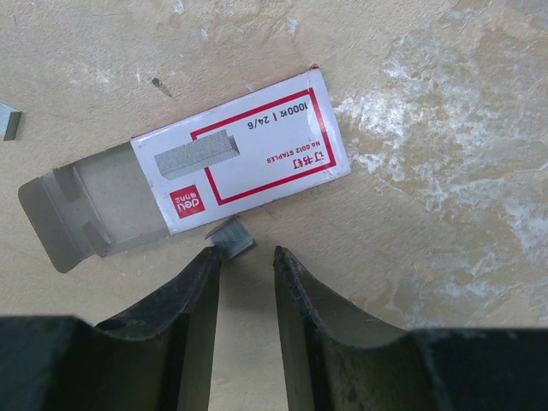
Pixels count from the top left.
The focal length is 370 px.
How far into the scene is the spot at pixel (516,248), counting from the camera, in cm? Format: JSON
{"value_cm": 15.3}

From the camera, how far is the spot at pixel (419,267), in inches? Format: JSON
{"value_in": 6.1}

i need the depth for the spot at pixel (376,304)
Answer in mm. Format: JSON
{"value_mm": 158}

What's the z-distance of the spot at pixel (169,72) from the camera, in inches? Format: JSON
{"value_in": 5.2}

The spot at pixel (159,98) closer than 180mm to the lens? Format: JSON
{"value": true}

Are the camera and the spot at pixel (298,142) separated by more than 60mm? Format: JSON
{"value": true}

